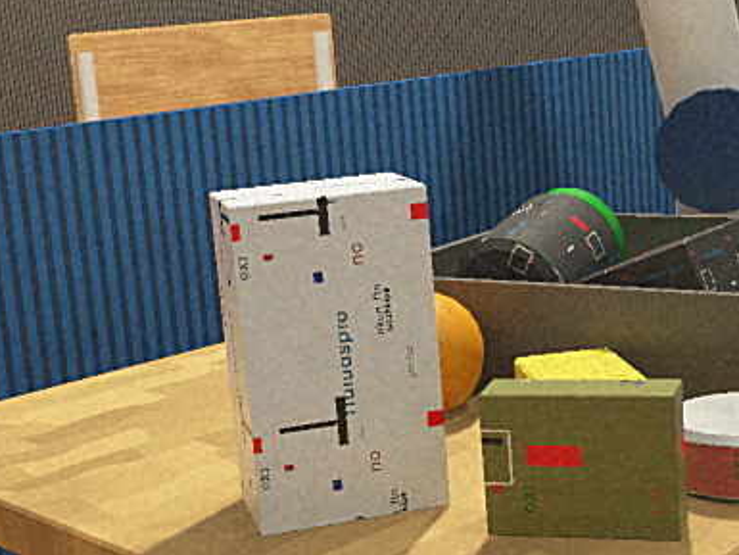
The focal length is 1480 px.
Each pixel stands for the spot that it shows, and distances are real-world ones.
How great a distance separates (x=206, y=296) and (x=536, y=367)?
1.617ft

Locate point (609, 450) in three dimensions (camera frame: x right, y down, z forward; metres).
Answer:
(0.110, 0.080, 0.679)

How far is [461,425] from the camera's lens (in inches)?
35.10

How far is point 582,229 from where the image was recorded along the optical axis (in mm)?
1004

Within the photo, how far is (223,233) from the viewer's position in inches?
28.72

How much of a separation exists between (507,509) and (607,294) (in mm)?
222

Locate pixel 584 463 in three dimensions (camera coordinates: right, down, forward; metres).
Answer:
(0.100, 0.086, 0.684)

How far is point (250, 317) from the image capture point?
713 millimetres

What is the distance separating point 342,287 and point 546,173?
87.1 centimetres

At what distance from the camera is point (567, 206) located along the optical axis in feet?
3.339

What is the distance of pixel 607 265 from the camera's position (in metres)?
1.017

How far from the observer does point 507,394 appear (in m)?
0.690

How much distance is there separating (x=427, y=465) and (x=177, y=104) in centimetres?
170.9

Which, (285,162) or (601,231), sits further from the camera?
(285,162)

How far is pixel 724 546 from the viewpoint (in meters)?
0.668
